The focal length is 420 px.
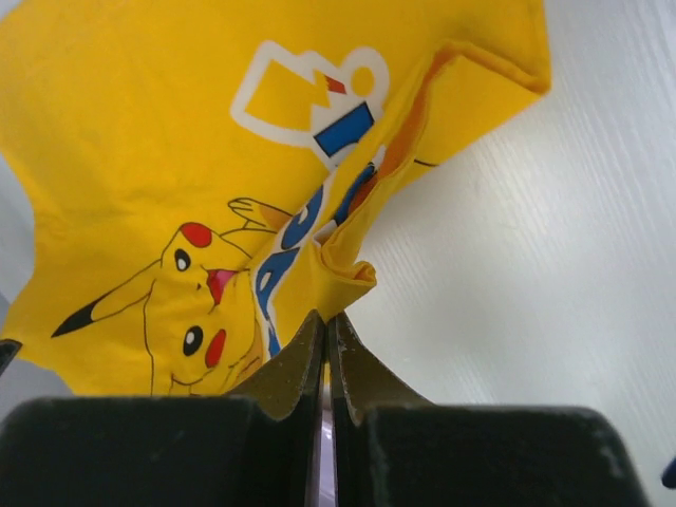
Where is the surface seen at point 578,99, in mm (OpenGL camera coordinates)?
(114, 75, -195)

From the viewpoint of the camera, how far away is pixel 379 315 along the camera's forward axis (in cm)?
32.7

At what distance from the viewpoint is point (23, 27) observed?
341 mm

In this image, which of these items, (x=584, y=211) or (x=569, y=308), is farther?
(x=569, y=308)

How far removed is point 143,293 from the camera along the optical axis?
16.47 inches

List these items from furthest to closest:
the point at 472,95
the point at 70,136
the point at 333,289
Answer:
the point at 70,136 > the point at 472,95 > the point at 333,289

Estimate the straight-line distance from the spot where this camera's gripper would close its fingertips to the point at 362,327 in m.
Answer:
0.20

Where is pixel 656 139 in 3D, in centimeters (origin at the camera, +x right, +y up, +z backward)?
(14.7, 5.4, -18.9)

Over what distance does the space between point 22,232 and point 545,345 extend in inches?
25.27

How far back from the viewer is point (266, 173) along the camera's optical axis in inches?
11.92

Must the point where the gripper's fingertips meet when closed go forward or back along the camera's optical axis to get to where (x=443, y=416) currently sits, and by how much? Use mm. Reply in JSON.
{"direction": "back", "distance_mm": 116}

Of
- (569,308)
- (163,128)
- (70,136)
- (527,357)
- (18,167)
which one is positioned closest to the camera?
(569,308)

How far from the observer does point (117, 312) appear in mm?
420

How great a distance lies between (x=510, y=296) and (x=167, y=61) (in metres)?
0.29

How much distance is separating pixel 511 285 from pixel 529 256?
0.081 ft

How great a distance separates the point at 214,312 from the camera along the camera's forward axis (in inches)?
15.11

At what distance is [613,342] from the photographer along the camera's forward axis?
24.9 centimetres

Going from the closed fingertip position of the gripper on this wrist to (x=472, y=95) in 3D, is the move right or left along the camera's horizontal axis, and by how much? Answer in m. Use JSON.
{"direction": "right", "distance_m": 0.072}

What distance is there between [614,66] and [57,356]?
0.50m

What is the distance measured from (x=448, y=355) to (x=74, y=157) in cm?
39.2

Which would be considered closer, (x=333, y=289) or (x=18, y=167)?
(x=333, y=289)

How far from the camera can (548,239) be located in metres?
0.24

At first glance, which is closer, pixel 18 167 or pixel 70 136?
pixel 70 136

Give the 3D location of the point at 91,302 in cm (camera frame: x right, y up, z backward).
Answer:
(-25.8, -4.8, -42.9)

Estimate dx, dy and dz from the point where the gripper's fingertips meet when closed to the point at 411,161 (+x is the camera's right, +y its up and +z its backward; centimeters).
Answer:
(4.2, 7.0, -6.7)

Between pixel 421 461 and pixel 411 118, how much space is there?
0.21 meters

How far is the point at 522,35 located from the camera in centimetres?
19.2
